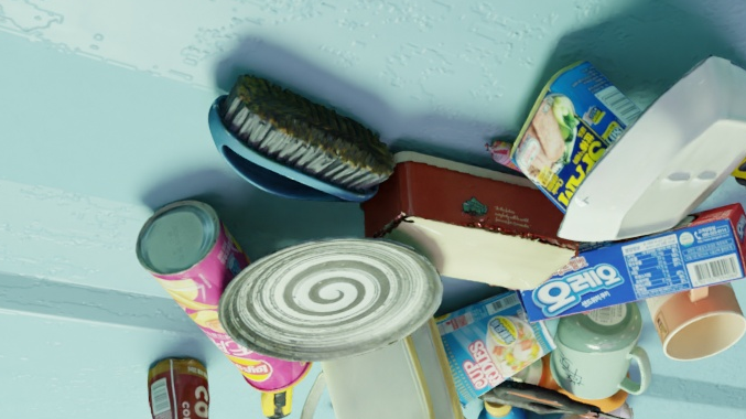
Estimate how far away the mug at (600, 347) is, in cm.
103.2
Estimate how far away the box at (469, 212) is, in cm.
82.7
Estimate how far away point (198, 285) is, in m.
0.819
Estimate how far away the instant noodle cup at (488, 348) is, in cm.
99.0
